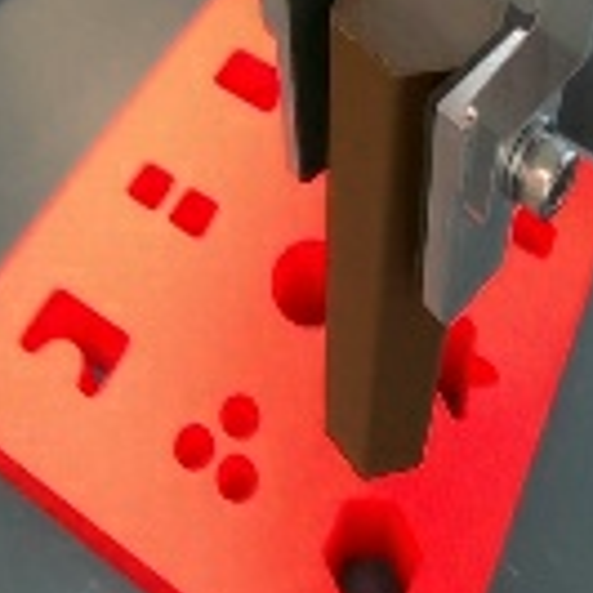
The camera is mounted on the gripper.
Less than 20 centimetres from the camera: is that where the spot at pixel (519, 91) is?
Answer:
Yes.
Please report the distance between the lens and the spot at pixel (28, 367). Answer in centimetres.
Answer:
29.4 centimetres.
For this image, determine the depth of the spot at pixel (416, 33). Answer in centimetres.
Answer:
12.8 centimetres.
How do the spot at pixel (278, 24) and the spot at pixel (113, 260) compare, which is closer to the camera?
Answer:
The spot at pixel (278, 24).
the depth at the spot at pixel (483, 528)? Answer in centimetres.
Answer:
25.7 centimetres.
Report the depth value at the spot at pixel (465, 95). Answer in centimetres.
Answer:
11.4 centimetres.
